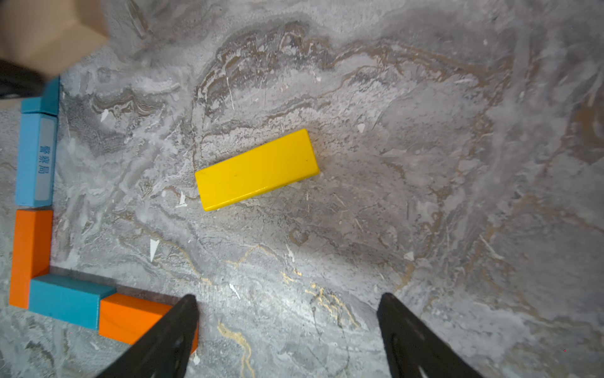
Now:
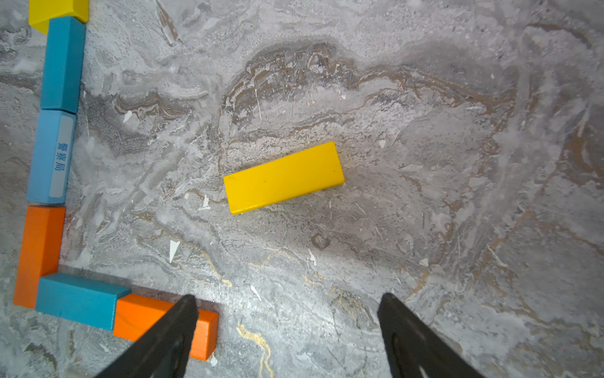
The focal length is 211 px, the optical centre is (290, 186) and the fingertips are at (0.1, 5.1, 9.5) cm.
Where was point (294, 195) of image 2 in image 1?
[269, 188]
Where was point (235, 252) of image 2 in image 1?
[212, 249]
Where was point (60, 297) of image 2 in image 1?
[50, 298]
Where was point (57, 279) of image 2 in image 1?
[46, 280]
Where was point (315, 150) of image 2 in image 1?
[285, 139]
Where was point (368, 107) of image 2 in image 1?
[345, 88]
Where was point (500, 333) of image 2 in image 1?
[494, 333]
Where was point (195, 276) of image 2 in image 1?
[175, 275]
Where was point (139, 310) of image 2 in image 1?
[122, 309]
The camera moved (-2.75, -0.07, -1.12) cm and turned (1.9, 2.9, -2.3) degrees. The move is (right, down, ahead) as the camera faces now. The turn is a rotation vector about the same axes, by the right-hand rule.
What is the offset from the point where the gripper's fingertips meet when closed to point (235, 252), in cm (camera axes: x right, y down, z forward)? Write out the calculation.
Same point in image 1: (212, 249)
Lens distortion: small
Corrected for the turn = (212, 249) rotated by (-1.9, -2.9, 2.3) degrees = (196, 255)
Disparity in x = 196 - 235 = -39 px
Pixels from centre = 196 - 290 = -94 px
Depth = (focal length * move right - pixels from centre * move ahead) / disparity = (211 * (-2.75) - (-94) * (-1.12)) / (-39) = (-580.25 - 105.28) / (-39) = -685.53 / (-39) = 17.6 cm
Right of the camera ≈ -4.6 cm
Down from the camera ≈ 5.1 cm
Offset = (right, down, depth) - fingertips = (-4.6, 5.1, 17.6) - (0.1, 5.1, 9.5) = (-4.7, 0.0, 8.1) cm
Would closing now pinch that exact spot? no
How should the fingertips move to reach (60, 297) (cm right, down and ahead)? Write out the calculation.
Same point in image 1: (50, 298)
Lens distortion: small
Corrected for the turn = (50, 298) rotated by (-1.9, -2.9, 2.3) degrees = (14, 304)
Disparity in x = 14 - 60 = -46 px
Pixels from centre = 14 - 290 = -276 px
Depth = (focal length * move right - pixels from centre * move ahead) / disparity = (211 * (-2.75) - (-276) * (-1.12)) / (-46) = (-580.25 - 309.12) / (-46) = -889.37 / (-46) = 19.3 cm
Right of the camera ≈ -21.0 cm
Down from the camera ≈ 9.5 cm
Offset = (right, down, depth) - fingertips = (-21.0, 9.5, 19.3) - (0.1, 5.1, 9.5) = (-21.1, 4.4, 9.8) cm
Would closing now pinch that exact spot? no
